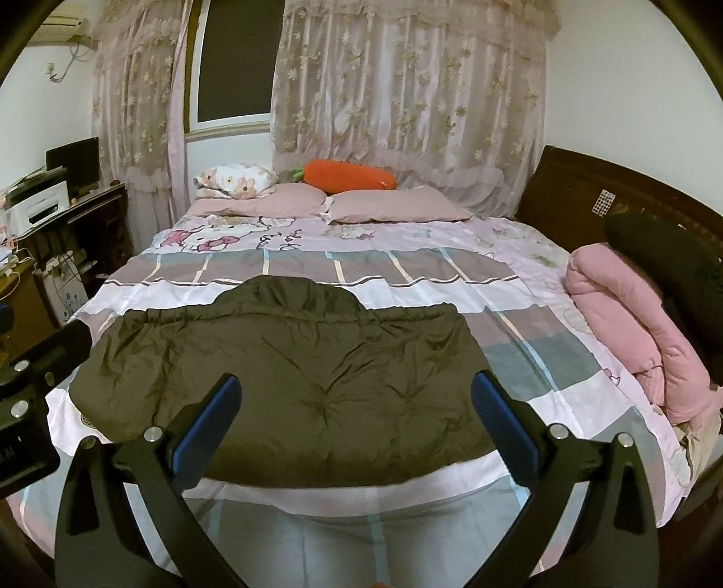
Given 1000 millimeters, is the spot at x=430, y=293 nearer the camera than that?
yes
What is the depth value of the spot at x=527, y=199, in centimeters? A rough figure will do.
173 centimeters
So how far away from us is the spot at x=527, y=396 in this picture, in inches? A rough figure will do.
17 inches
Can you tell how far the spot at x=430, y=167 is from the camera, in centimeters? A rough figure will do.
164 centimeters
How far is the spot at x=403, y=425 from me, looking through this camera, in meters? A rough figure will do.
0.33 meters
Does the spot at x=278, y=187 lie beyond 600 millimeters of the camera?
yes
